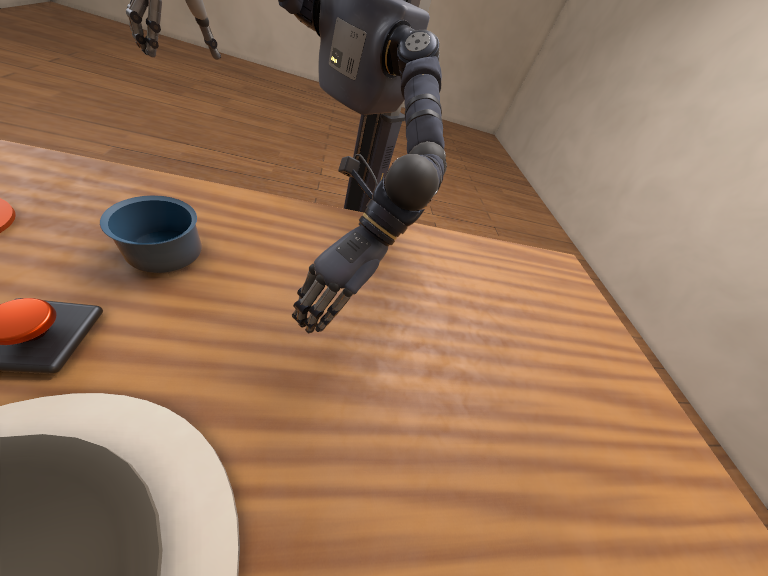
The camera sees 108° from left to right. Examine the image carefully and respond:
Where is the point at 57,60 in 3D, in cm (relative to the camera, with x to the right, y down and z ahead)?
(-284.2, -198.0, 240.7)

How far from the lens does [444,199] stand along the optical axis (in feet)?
8.772

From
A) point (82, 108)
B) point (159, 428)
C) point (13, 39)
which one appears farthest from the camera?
point (13, 39)

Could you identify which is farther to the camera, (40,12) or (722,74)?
(40,12)

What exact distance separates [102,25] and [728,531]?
18.849ft

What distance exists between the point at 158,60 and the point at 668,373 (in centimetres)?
541.9

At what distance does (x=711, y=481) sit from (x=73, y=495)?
1.009m

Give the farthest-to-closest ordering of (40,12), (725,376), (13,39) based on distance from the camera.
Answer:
(40,12), (13,39), (725,376)

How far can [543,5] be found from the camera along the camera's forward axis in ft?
11.094

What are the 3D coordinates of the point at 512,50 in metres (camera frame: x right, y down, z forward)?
(1.719, -3.176, 3.699)

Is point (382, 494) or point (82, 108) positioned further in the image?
point (82, 108)

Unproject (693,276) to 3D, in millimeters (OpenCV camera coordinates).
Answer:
(2096, -78, 1873)

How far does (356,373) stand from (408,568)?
0.261m

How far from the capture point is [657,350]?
201.1 cm

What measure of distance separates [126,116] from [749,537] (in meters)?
3.610

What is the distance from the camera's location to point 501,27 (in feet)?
11.541

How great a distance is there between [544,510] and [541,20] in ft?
16.776

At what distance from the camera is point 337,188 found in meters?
2.302

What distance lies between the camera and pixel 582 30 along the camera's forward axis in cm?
306.4

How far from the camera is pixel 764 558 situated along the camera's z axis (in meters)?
0.478

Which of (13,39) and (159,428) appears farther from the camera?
(13,39)

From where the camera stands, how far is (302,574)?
0.322m

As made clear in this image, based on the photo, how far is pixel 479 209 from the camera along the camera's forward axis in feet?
8.971
